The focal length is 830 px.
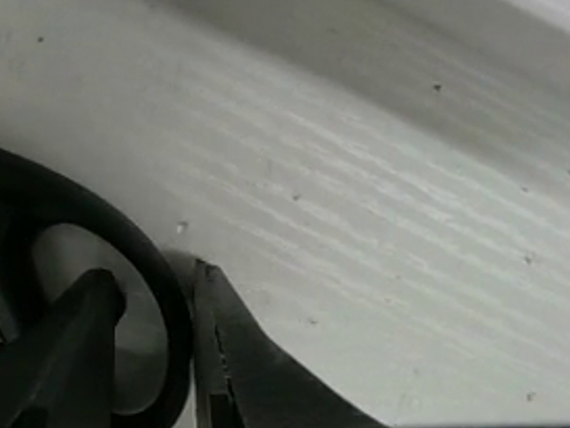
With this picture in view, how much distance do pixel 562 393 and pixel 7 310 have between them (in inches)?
4.18

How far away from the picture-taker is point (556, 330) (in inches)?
6.40

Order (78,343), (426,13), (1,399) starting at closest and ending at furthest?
(1,399)
(78,343)
(426,13)

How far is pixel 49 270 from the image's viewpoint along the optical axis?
14.7cm

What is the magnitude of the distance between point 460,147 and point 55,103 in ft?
0.234

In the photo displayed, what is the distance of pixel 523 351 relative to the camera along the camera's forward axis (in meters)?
0.163

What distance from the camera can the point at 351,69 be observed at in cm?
14.3

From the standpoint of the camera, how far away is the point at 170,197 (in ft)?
0.479

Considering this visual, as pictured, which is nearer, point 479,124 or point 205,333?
point 205,333

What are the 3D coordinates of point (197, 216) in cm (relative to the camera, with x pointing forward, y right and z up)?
(14.8, -1.6, 0.0)

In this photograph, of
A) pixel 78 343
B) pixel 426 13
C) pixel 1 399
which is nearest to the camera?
pixel 1 399

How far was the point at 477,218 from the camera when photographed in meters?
0.154

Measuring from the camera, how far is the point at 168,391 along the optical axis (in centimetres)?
15.4

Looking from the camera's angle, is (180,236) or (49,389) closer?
(49,389)

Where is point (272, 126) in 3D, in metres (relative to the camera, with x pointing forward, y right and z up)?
(0.145, -0.002, 0.015)

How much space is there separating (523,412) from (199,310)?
0.237 ft

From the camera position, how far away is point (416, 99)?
0.146 meters

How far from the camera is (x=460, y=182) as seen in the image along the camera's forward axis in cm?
15.2

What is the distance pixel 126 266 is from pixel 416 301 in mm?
54

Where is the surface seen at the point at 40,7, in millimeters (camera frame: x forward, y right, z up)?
(134, -41, 35)

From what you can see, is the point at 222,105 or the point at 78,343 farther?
the point at 222,105
